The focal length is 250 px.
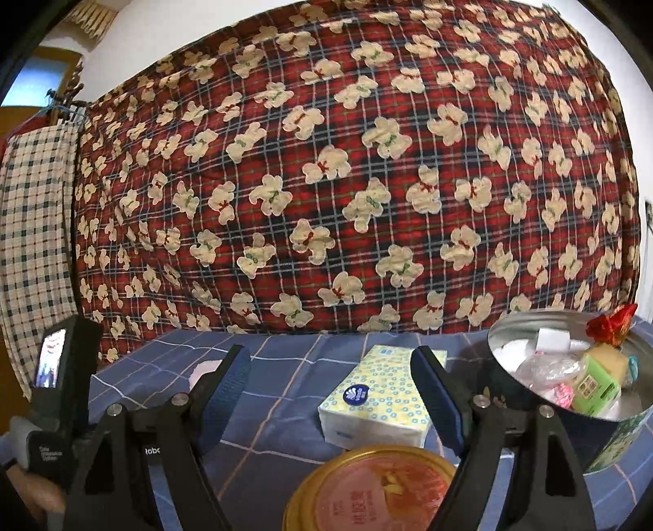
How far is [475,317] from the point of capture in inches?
16.01

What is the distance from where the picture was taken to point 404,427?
157 mm

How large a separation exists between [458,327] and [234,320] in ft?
1.448

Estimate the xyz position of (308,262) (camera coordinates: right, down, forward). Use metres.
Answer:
(-0.035, -0.031, 0.413)

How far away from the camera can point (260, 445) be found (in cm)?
19.9

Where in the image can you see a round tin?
(571, 384)

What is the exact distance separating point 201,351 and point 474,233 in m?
0.520

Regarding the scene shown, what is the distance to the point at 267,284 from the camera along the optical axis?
1.422 ft

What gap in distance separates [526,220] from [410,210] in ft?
0.768

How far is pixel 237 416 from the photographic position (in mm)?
243

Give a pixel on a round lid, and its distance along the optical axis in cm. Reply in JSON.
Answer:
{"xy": [376, 490], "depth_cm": 10.4}

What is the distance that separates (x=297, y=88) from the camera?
359 mm

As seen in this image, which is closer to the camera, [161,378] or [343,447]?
[343,447]

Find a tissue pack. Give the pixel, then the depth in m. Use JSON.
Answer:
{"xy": [380, 404], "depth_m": 0.184}

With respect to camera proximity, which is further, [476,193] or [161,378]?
[476,193]

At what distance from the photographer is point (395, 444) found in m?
0.163

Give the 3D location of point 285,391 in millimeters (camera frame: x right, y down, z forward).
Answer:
(-55, 139, 291)

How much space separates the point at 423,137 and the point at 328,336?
37.7cm

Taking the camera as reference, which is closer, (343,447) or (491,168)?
(343,447)

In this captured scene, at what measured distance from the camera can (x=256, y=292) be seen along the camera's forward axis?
1.455 feet

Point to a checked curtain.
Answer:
(33, 253)
